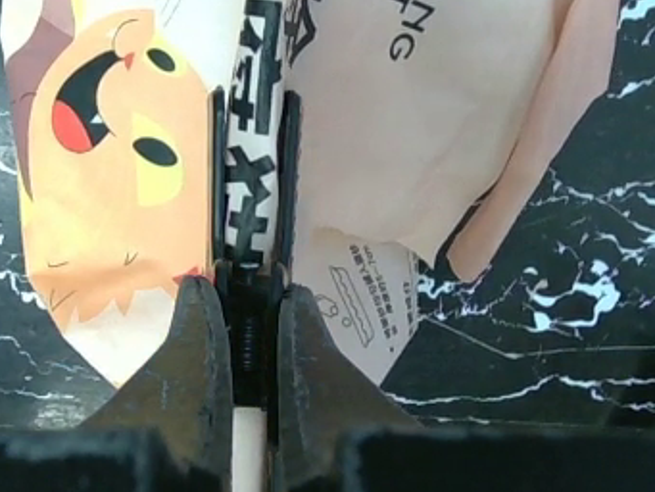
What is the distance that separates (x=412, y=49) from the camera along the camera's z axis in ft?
0.61

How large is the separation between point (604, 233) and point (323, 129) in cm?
19.3

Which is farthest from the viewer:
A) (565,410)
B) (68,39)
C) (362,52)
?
(565,410)

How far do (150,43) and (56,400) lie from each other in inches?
7.60

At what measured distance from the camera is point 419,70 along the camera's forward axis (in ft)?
0.62

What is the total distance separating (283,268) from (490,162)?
0.08 m

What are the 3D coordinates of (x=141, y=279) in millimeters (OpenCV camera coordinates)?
(-52, 9, 206)

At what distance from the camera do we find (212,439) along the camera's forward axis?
0.09m

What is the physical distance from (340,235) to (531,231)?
14.5 centimetres

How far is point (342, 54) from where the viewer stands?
177mm

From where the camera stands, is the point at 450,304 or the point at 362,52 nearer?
the point at 362,52

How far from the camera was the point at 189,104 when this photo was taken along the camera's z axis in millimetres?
188

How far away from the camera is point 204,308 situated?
4.96 inches

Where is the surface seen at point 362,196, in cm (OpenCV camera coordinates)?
(0.9, -1.4, 20.6)

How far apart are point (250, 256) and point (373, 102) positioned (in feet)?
0.20

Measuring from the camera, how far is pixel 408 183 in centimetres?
20.9

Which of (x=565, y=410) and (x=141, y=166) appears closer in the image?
(x=141, y=166)

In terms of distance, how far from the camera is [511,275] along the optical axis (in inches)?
13.20

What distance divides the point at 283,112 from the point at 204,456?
0.09 meters

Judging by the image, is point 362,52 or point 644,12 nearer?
point 362,52

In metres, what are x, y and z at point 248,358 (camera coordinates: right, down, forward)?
(-0.015, 0.020, 0.138)

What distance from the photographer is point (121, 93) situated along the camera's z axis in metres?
0.20

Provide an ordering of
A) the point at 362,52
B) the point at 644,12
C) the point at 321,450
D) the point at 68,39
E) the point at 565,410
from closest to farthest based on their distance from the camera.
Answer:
the point at 321,450
the point at 362,52
the point at 68,39
the point at 644,12
the point at 565,410
